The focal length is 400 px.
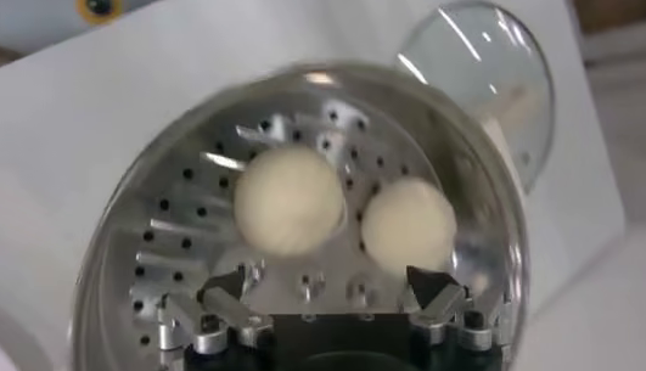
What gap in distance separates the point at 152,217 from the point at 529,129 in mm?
542

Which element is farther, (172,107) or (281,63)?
(281,63)

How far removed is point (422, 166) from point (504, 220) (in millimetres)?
75

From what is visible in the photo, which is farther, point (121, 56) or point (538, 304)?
point (538, 304)

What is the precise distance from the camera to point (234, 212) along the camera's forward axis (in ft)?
0.899

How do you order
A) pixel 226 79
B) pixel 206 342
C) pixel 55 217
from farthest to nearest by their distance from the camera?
pixel 226 79 → pixel 55 217 → pixel 206 342

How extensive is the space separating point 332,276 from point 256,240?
8.3cm

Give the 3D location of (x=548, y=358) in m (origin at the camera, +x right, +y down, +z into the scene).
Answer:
(0.313, 0.241, 0.565)

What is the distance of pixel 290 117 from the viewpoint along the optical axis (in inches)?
11.41

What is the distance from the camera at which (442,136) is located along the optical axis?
11.58 inches

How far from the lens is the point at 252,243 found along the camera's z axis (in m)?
0.264

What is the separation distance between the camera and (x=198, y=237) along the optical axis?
26.8 cm

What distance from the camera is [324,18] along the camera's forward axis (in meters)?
0.456

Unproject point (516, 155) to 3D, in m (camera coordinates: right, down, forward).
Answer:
(0.279, -0.044, 0.586)

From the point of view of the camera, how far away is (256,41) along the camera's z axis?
0.427m

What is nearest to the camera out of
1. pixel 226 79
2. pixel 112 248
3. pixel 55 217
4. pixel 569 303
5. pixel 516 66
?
pixel 112 248

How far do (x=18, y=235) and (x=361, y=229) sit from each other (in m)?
0.309

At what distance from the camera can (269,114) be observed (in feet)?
0.926

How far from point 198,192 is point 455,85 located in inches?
15.54

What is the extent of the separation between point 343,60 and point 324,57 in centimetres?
2.5

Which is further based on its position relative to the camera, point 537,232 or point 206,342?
point 537,232

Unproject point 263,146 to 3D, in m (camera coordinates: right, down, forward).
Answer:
(-0.042, -0.028, 0.283)

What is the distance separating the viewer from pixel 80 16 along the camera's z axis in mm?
779
